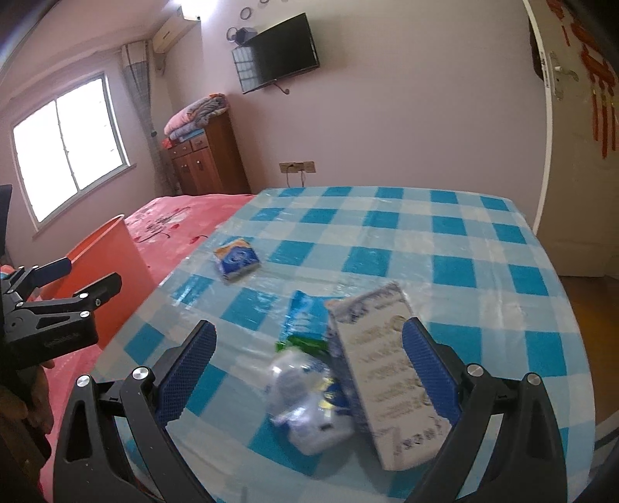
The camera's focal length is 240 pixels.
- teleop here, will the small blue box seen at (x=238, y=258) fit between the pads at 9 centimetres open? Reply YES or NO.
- YES.
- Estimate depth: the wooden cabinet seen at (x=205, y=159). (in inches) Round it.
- Roughly 75 inches.
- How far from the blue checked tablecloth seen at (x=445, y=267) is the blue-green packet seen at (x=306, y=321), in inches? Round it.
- Roughly 7 inches.
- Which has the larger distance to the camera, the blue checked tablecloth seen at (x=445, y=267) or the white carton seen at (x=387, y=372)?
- The blue checked tablecloth.
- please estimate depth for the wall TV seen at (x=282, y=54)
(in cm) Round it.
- Roughly 114 centimetres.
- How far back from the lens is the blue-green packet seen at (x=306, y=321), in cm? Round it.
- Roughly 21 centimetres.
